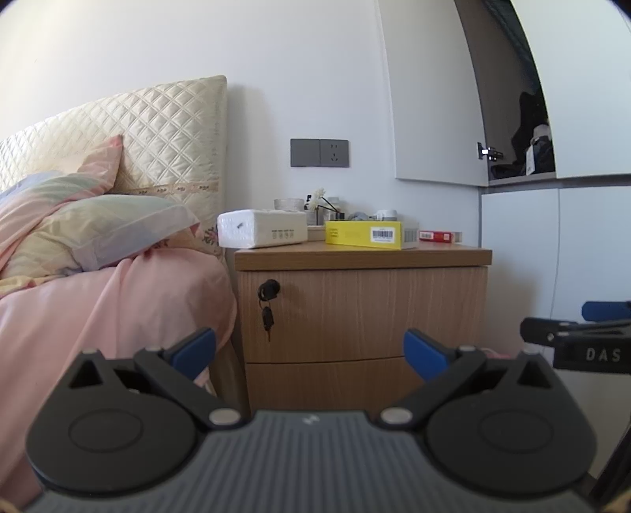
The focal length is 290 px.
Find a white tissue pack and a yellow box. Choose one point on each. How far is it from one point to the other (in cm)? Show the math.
White tissue pack: at (239, 229), depth ≈ 44.3 cm
Yellow box: at (371, 234), depth ≈ 44.4 cm
Gap in the image plane ≈ 20.3 cm
Depth gap = 44.4 - 44.3 = 0.1 cm
Total distance = sqrt(gap in the image plane^2 + depth gap^2) = sqrt(20.3^2 + 0.1^2) = 20.3 cm
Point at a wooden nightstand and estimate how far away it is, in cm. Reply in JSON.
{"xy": [345, 307], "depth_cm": 41.9}
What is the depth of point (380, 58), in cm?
79.2
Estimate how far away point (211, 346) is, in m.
0.12
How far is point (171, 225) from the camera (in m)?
0.48
